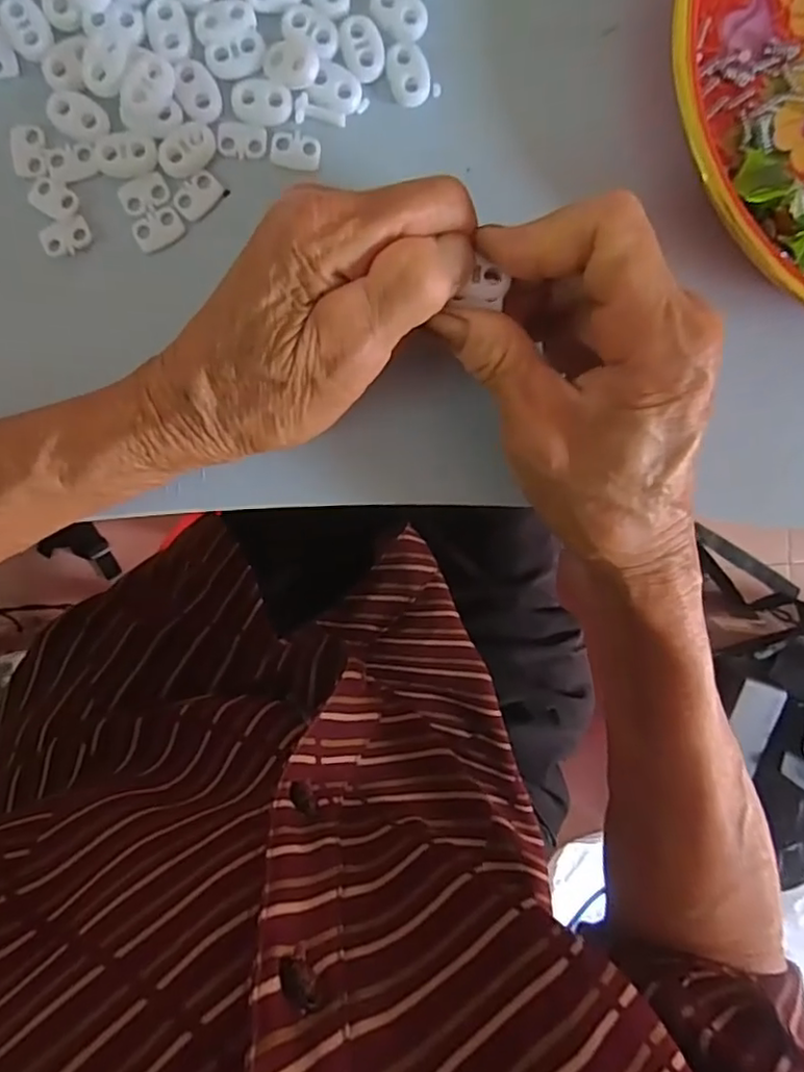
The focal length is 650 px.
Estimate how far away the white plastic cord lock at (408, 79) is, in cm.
23.9
